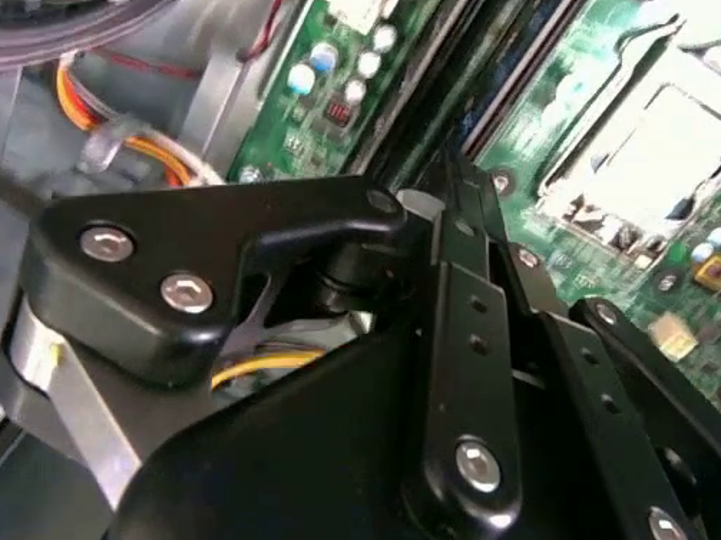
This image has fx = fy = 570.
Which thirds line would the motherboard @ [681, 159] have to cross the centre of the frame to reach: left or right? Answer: left
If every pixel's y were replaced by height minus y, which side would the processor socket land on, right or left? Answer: right
